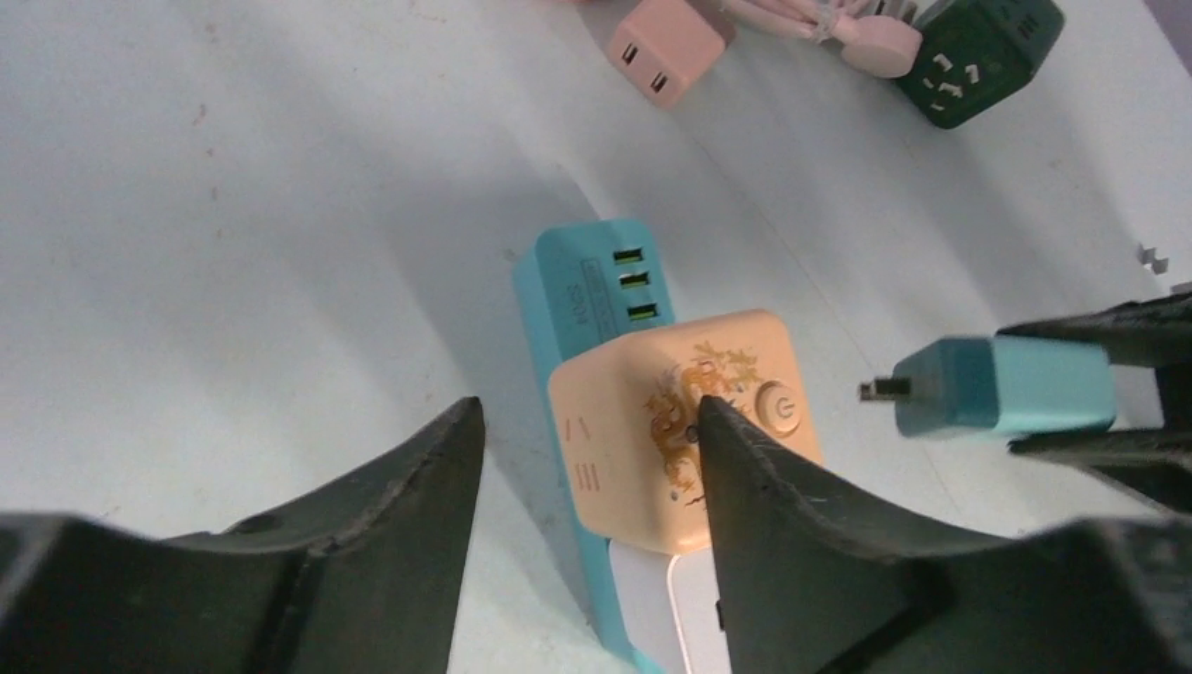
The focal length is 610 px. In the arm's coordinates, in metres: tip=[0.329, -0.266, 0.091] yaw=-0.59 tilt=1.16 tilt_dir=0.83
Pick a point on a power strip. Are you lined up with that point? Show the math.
Power strip: at (584, 275)
Spot straight below the gripper: (579, 413)
Error right in the picture ≈ 0.015 m
Error up in the picture ≈ 0.055 m
Picture right, in the arm's axes = (cos(yaw), sin(yaw)) = (cos(-0.59), sin(-0.59)) = (0.831, -0.556)
Picture up, in the arm's axes = (-sin(yaw), cos(yaw)) = (0.556, 0.831)
Move = error right × picture right + error up × picture up = 0.015 × (0.831, -0.556) + 0.055 × (0.556, 0.831) = (0.043, 0.037) m
Goal = tip + move = (0.329, -0.266) + (0.043, 0.037) = (0.372, -0.229) m
Length of the move = √(0.043² + 0.037²) = 0.057 m
Lined up (within 0.02 m)? 0.057 ≥ 0.02, so no
